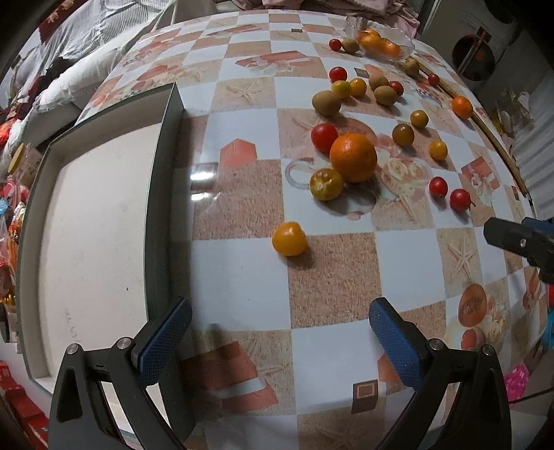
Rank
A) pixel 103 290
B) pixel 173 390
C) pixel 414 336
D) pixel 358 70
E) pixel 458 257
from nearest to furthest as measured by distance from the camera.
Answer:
pixel 414 336
pixel 173 390
pixel 103 290
pixel 458 257
pixel 358 70

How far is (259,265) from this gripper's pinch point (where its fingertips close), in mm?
22

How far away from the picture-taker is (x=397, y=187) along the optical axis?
16.0 centimetres

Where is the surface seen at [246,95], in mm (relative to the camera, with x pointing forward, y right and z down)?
(185, -34, -146)

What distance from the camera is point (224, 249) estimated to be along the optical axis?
142mm

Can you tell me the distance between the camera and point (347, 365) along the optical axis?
0.121m

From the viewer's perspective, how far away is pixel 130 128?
17.1cm

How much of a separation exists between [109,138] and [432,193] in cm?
34.0

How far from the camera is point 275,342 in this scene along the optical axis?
4.96 inches

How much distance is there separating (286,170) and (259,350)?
13.1 centimetres

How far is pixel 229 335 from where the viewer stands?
0.414 feet

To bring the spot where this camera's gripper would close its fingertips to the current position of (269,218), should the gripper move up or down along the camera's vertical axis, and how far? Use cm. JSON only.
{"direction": "up", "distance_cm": 4.7}

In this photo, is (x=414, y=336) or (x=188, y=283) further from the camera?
(x=188, y=283)

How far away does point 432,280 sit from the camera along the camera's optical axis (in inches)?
5.46

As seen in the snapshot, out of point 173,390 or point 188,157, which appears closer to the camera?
point 173,390

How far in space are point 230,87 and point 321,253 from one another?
200mm

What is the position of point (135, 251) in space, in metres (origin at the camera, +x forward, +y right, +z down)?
(0.133, -0.107, 0.012)

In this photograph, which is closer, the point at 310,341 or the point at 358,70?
the point at 310,341

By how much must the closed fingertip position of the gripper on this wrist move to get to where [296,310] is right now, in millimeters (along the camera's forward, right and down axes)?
(2, 11, 13)

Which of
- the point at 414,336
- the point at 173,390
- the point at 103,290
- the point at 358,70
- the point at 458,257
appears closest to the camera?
the point at 414,336

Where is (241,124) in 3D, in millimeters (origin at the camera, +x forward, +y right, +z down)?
(173, -35, -101)

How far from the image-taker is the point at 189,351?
0.397ft

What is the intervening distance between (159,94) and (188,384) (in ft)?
0.838

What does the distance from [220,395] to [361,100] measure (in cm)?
30.2

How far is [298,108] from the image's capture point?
0.181 meters

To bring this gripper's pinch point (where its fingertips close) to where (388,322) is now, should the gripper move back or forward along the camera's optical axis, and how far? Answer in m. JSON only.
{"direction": "back", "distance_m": 0.046}

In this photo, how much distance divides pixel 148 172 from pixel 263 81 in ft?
0.516
